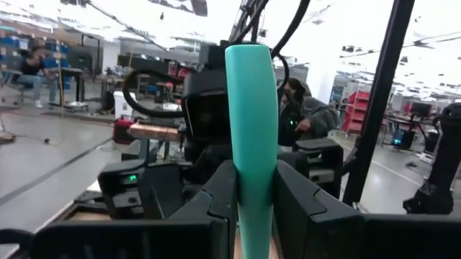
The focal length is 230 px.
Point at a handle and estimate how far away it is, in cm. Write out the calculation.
Pixel: (251, 137)
Edges: (232, 153), (276, 149)
Span in the image = sqrt((276 - 232)^2 + (153 - 149)^2) = 44 px
Real span: about 1.7 cm
Depth = focal length * real span / span in the image = 230 * 1.7 / 44 = 8.9 cm
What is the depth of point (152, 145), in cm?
181.8
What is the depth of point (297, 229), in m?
0.075
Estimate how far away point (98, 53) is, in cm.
467.9
